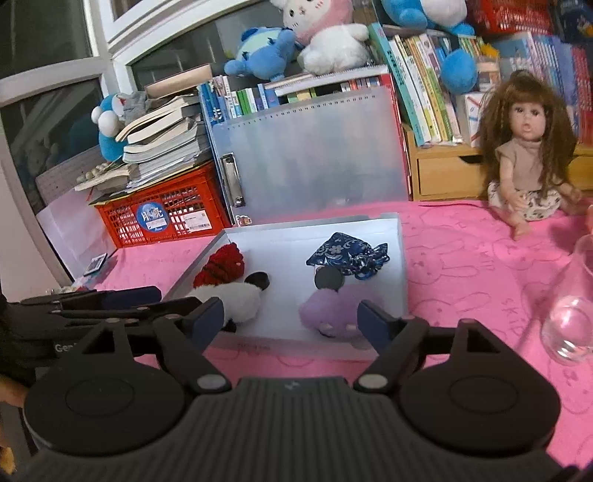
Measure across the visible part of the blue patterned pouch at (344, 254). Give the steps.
True span ≈ 8.5 cm
Edges: (318, 248), (383, 263)
Span in the image = sqrt((383 - 318)^2 + (263 - 248)^2) = 67 px
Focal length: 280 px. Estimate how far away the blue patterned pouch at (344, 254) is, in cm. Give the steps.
Distance from the camera = focal length * true span / span in the image = 280 * 8.5 / 67 = 35.5 cm
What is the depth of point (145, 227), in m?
0.61
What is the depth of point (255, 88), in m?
0.45
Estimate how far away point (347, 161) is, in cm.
45.6
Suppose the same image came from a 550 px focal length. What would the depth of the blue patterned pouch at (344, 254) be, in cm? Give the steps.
Distance from the camera = focal length * true span / span in the image = 550 * 8.5 / 67 = 69.8 cm
